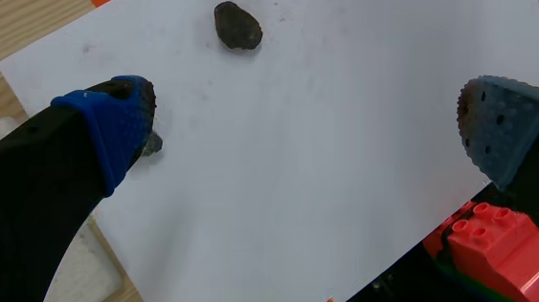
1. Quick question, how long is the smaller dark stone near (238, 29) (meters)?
Around 0.029 m long.
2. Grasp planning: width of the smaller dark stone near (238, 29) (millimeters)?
Somewhere near 20 mm.
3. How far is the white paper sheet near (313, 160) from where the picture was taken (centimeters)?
The camera is 21.2 cm from the white paper sheet near (313, 160).
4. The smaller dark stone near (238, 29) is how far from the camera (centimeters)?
19.9 cm from the camera.
